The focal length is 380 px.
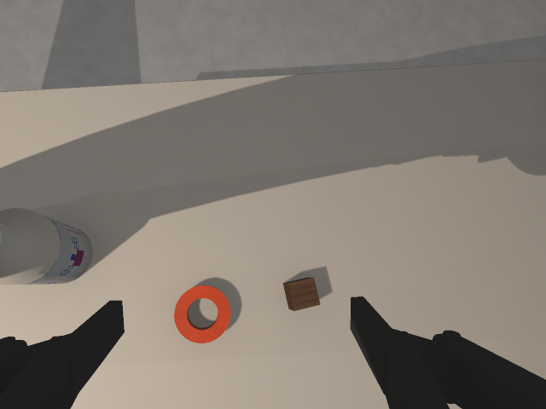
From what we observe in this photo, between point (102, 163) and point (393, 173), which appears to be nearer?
point (102, 163)

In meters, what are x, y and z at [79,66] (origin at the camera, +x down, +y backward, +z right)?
(-0.426, -1.164, -0.599)

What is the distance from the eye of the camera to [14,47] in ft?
3.754

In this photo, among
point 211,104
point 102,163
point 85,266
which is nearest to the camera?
point 85,266

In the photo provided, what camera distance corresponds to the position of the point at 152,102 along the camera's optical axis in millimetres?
450

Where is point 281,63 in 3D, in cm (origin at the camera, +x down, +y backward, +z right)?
(-46.8, -127.2, 2.5)

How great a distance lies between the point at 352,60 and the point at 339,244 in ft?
3.399

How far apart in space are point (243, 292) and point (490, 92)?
42.0 centimetres

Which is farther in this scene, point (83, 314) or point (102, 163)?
point (102, 163)

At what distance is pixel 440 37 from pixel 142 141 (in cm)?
131.6

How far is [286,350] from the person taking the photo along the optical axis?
0.420 meters

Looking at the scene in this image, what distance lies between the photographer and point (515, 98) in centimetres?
53.0

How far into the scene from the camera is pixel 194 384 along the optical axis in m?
0.398

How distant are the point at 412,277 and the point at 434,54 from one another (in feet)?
3.844

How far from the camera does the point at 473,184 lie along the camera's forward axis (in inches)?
19.47

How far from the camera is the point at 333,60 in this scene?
1304 mm

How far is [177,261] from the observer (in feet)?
1.377
